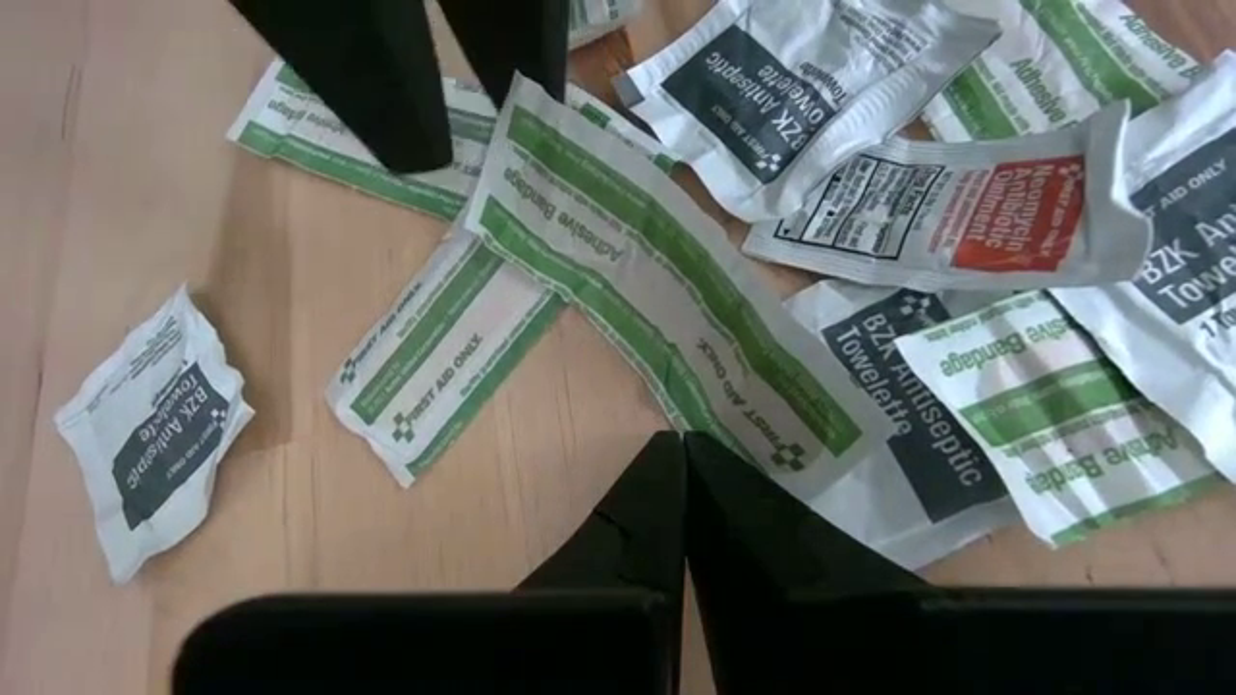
For the small packet at pixel <1101, 462>, the stationary target, which direction must the white packet at pixel <151, 421> be moved horizontally in the image?
Right
If the robot picked up the white packet at pixel <151, 421>, would it need to carry it left or right to reach the green-and-white strip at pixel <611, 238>?
Right
Considering only the image's vertical axis, to reach the small packet at pixel <1101, 462>, which way does the green-and-white strip need to move?
Down
What vertical direction in the picture is the green-and-white strip from the white packet at pixel <151, 421>, up or down?
Up
